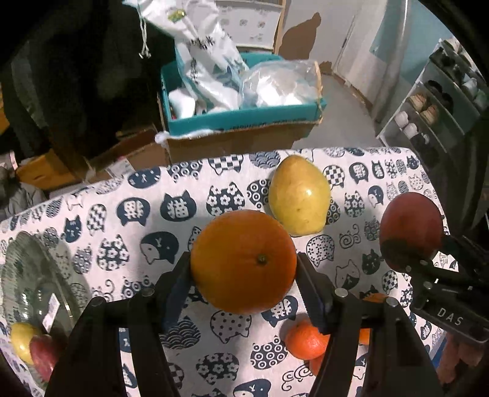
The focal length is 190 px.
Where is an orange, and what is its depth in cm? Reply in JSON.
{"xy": [243, 259], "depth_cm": 8.8}
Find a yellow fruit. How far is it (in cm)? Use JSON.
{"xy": [299, 194], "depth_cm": 16.3}
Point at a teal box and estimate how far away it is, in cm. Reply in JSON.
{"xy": [238, 119], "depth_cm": 31.9}
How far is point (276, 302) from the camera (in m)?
0.10
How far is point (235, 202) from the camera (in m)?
0.20
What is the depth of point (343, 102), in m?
1.08
